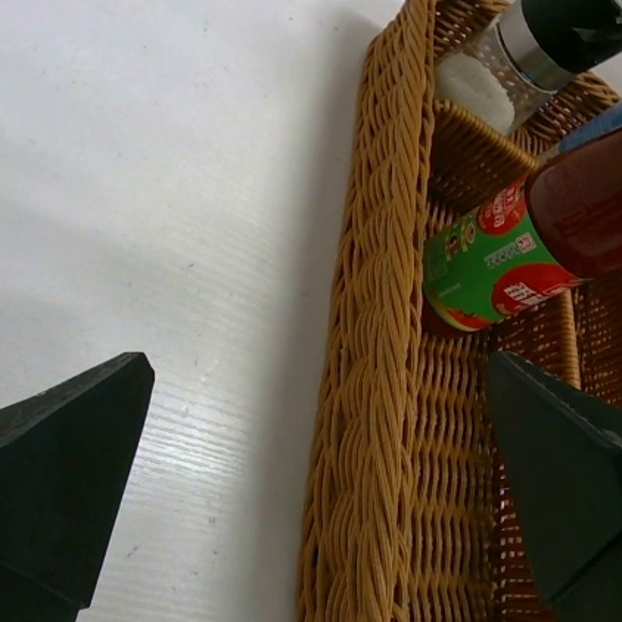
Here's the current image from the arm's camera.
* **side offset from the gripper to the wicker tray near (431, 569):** 4.6 cm right
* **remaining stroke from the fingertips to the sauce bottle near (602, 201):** 8.0 cm
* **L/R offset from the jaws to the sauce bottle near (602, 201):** 10.4 cm right
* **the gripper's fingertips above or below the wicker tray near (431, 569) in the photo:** above
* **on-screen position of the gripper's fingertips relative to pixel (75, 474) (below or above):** above
